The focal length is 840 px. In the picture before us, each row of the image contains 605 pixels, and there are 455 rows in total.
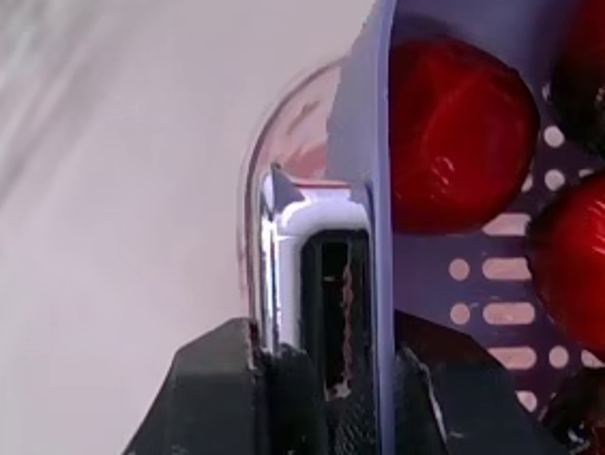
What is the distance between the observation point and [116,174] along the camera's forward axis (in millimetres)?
263

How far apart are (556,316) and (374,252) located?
0.07 meters

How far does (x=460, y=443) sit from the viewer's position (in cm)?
6.8

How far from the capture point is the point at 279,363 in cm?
8.0

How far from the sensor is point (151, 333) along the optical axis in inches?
9.83

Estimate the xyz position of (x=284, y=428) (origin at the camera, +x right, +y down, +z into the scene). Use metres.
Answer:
(-0.002, 0.019, 0.078)

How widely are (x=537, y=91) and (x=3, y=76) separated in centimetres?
18.8

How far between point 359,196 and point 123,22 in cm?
21.5

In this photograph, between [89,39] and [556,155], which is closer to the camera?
[556,155]

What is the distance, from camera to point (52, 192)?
261 millimetres

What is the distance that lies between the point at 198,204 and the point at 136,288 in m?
0.03

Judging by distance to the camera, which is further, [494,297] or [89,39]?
[89,39]

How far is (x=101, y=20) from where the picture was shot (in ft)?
0.91

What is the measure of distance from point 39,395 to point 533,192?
164mm

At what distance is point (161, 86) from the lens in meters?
0.27

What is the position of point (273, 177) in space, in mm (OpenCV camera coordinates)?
(-3, -5, 84)

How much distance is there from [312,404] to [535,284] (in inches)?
2.77

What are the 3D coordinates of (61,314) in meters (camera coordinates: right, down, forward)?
(-0.073, 0.026, 0.250)

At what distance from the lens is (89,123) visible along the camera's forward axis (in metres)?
0.27

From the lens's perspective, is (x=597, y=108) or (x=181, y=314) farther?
(x=181, y=314)

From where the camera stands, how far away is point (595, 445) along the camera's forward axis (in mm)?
126
